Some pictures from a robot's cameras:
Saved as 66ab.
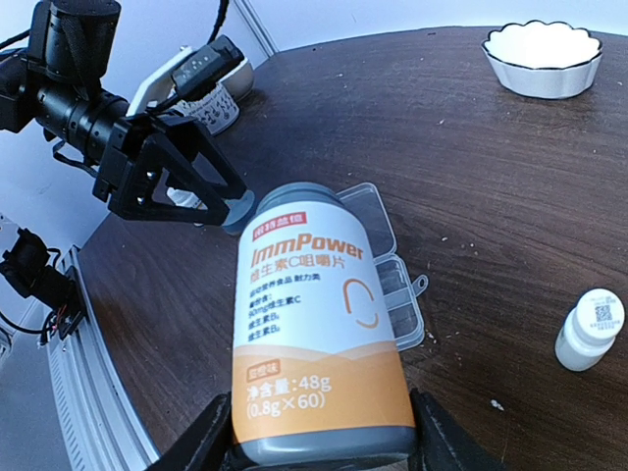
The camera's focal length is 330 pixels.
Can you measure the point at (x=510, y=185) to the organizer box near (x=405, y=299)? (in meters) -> 0.130 metres.
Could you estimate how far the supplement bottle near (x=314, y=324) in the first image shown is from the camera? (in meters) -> 0.083 metres.
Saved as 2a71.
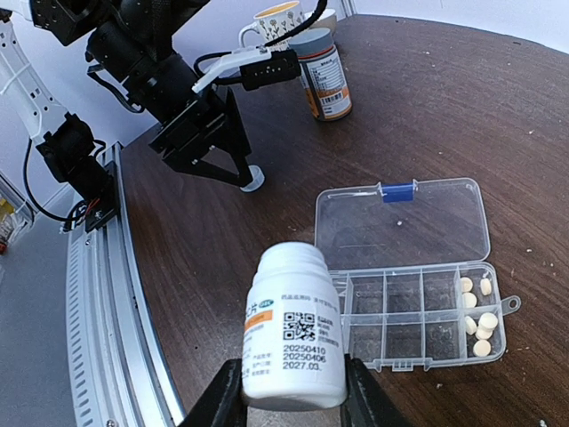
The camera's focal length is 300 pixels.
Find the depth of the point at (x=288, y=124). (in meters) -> 0.392 metres.
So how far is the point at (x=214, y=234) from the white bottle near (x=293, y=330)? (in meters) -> 0.232 metres.
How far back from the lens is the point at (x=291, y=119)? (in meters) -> 0.399 metres.
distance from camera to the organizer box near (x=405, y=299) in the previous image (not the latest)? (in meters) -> 0.203 metres.
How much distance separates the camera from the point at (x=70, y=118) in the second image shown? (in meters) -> 0.364 metres.
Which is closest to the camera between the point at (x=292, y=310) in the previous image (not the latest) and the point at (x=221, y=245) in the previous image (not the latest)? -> The point at (x=292, y=310) in the previous image (not the latest).
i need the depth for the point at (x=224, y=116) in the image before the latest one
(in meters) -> 0.554 metres.
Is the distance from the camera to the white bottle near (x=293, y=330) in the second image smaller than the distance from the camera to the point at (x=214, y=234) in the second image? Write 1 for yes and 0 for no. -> 1
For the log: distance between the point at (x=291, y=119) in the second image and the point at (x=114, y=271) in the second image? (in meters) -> 0.302 metres.
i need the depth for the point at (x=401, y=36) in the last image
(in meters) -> 0.496 metres.
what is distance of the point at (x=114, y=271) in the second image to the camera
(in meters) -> 0.317 metres.
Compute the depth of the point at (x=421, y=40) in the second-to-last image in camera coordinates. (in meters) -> 0.476 metres.
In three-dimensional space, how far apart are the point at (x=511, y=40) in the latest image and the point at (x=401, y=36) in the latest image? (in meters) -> 0.218 metres.
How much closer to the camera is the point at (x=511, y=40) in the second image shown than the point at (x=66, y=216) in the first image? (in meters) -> 0.221 metres.
